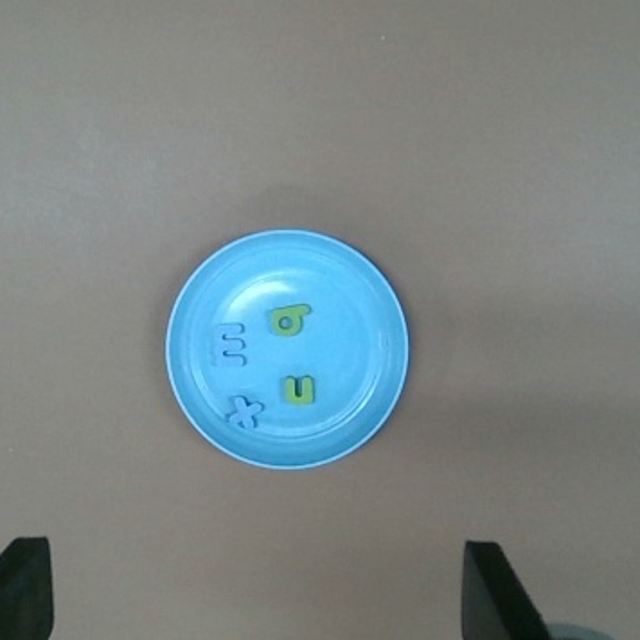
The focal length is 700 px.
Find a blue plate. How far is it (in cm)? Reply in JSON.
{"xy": [288, 326], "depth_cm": 59.5}
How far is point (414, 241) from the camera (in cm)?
59.2
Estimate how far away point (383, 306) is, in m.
0.580
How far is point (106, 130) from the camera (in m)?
0.583
